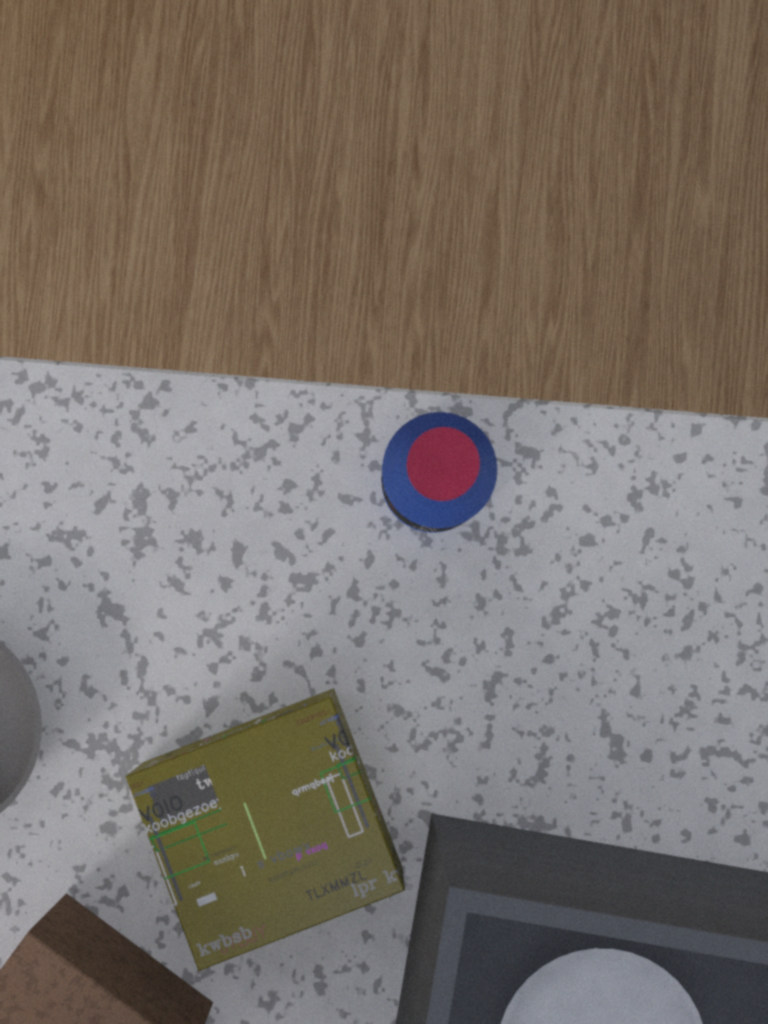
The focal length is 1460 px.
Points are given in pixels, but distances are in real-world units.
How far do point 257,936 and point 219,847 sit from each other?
0.043 meters

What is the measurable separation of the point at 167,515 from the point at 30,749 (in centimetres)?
12.8

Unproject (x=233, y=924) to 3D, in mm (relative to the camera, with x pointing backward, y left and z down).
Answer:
(-649, 67, 184)

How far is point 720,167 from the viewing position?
136.5 cm

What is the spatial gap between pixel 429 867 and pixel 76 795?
0.178 m

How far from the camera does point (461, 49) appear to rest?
1.369 m

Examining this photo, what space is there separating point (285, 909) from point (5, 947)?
150mm

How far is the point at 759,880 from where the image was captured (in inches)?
26.54

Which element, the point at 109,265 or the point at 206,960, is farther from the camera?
the point at 109,265

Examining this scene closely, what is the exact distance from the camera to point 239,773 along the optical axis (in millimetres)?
652

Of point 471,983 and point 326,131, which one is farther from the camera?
point 326,131

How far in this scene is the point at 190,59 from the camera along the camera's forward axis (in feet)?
4.483

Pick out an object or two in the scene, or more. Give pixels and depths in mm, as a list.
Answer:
- bottle [438,472]: 603 mm

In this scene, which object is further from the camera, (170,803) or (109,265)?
(109,265)

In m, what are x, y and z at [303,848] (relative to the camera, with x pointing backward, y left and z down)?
(-0.651, 0.036, 0.150)

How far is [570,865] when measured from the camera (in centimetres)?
62.6

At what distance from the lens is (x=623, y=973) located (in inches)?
27.12

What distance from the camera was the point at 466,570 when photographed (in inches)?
27.96
